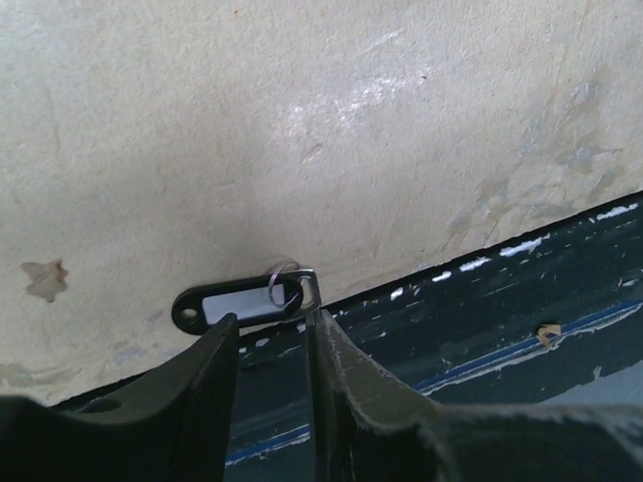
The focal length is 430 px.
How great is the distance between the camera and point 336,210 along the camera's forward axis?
0.503 feet

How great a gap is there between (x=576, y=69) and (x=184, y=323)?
0.540ft

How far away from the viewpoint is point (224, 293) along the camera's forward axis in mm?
155

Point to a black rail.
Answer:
(521, 301)

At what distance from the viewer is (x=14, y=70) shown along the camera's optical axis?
0.345ft

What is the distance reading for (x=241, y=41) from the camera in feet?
0.39

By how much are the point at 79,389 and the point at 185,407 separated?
0.12m

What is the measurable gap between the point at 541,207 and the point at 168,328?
0.510 ft

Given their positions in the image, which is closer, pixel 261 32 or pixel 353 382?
pixel 353 382

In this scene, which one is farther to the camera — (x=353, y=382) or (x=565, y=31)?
(x=565, y=31)

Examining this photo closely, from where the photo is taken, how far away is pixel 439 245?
0.17 m

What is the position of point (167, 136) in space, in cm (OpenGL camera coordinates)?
(-4.5, 3.1, -12.4)

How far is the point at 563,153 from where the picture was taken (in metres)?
0.17

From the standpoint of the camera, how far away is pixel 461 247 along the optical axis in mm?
179

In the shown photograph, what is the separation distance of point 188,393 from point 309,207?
0.09m

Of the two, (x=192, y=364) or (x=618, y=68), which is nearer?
(x=192, y=364)

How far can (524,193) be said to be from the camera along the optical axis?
17.3 centimetres

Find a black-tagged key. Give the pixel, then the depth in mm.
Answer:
(242, 301), 160 mm

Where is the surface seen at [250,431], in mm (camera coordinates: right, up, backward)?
(-33, -87, -195)
